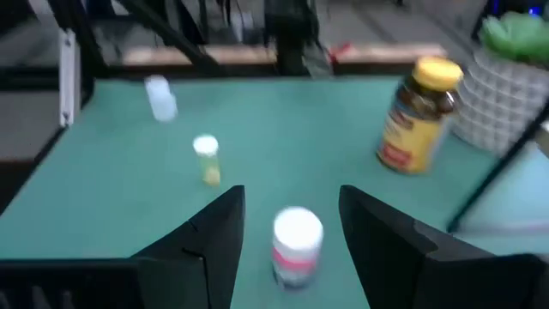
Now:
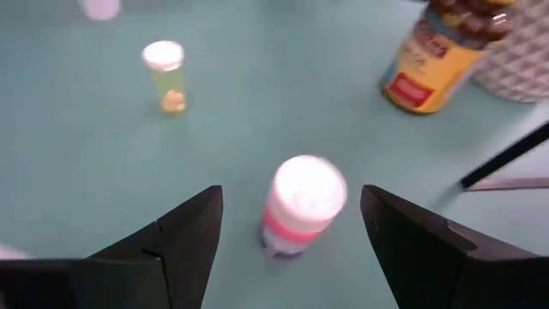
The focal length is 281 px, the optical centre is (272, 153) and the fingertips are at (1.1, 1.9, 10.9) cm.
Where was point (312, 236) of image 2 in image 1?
[305, 264]
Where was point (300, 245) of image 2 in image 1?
[300, 274]
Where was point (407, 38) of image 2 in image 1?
[387, 116]
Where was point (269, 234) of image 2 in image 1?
[278, 269]
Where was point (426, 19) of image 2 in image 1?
[395, 103]
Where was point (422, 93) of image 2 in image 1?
[404, 157]
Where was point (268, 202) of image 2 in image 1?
[274, 241]
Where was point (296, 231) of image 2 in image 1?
[292, 260]
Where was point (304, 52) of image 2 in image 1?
[313, 131]
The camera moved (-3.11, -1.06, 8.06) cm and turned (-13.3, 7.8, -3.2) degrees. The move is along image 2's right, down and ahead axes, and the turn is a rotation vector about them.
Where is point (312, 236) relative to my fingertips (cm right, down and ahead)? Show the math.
In image 1: (305, 264)
Lens distortion: small
Without the rotation = (305, 264) rotated by (13.3, -7.8, 3.2) degrees = (262, 194)
Disparity in x = 262 − 312 = -50 px
Pixels from centre = 262 − 272 = -10 px
Depth = (focal length × move right − pixels from centre × move ahead) / disparity = (281 × (-3.11) − (-10) × 8.06) / (-50) = (-873.91 − (-80.6)) / (-50) = -793.31 / (-50) = 15.9 cm
Right of the camera = (x − centre x) × depth / focal length = (312 − 272) × 15.9 / 281 = 2.3 cm
Down from the camera = (y − centre y) × depth / focal length = (236 − 153) × 15.9 / 281 = 4.7 cm
Offset = (right, down, depth) − fingertips = (2.3, 4.7, 15.9) − (1.1, 1.9, 10.9) = (1.2, 2.8, 5.0) cm
Between the fingers? no
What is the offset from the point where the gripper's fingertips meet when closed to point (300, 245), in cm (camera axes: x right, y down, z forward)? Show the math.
In image 1: (300, 274)
Lens distortion: small
Without the rotation = (300, 274) rotated by (13.3, -7.8, 3.2) degrees = (256, 202)
Disparity in x = 256 − 300 = -44 px
Pixels from centre = 256 − 272 = -16 px
Depth = (focal length × move right − pixels from centre × move ahead) / disparity = (281 × (-3.11) − (-16) × 8.06) / (-44) = (-873.91 − (-128.96)) / (-44) = -744.95 / (-44) = 16.9 cm
Right of the camera = (x − centre x) × depth / focal length = (300 − 272) × 16.9 / 281 = 1.7 cm
Down from the camera = (y − centre y) × depth / focal length = (245 − 153) × 16.9 / 281 = 5.5 cm
Offset = (right, down, depth) − fingertips = (1.7, 5.5, 16.9) − (1.1, 1.9, 10.9) = (0.6, 3.6, 6.0) cm
Between the fingers? no
